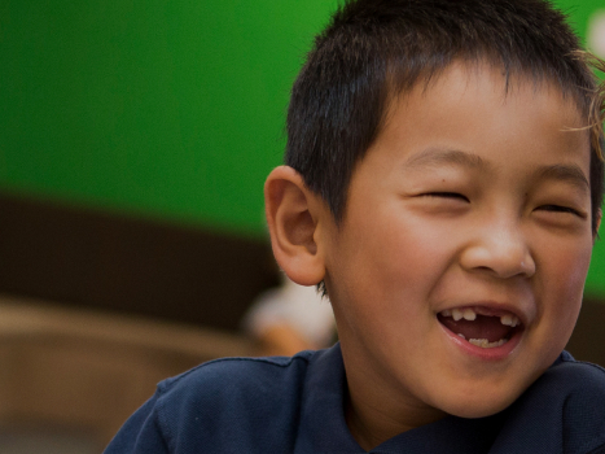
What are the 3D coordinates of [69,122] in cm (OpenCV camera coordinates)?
(-97, -44, 564)

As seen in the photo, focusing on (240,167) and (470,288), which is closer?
(470,288)

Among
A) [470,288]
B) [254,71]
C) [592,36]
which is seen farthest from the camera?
[254,71]

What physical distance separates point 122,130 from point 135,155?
0.12m

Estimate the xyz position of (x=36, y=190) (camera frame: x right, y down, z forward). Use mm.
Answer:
(-1105, -155, 5664)

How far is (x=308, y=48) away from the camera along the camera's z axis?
90cm

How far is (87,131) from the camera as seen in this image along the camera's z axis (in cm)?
561

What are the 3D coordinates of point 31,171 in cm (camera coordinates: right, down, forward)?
(-113, -23, 570)

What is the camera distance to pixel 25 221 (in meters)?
5.24

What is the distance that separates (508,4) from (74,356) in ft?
13.4

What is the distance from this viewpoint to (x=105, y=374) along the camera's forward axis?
15.3 feet

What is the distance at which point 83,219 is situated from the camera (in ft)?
17.2

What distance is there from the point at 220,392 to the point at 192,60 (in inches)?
187

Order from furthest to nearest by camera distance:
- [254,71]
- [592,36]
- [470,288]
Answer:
[254,71] > [592,36] > [470,288]

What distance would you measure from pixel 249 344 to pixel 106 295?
0.84m

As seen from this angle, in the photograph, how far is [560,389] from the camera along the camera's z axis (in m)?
0.73

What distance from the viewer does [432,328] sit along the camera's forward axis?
711 mm

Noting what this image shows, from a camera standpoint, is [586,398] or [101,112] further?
[101,112]

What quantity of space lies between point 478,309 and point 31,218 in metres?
4.68

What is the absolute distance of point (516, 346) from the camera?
0.70 meters

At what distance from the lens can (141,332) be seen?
478 centimetres

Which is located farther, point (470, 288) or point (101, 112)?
point (101, 112)

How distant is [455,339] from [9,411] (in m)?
4.30
